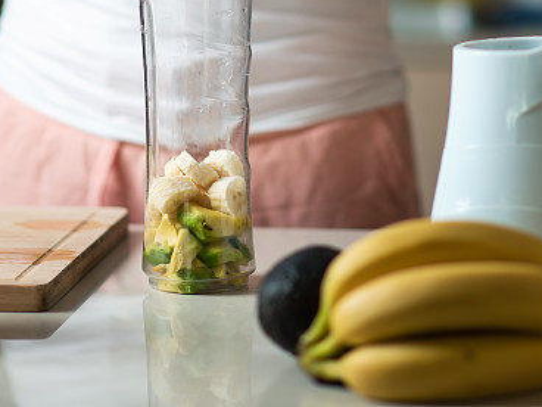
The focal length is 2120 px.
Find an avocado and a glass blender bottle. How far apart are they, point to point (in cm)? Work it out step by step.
Avocado: pixel (293, 295), depth ≈ 118.5 cm
Glass blender bottle: pixel (198, 121), depth ≈ 135.6 cm
Offset in the image plane ≈ 10.8 cm
Depth offset = 135.6 − 118.5 = 17.1 cm
Distance = √(offset in the image plane² + depth offset²) = √(10.8² + 17.1²) = 20.2 cm
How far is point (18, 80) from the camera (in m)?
1.673
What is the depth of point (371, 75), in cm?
166.8
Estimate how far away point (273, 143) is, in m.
1.618
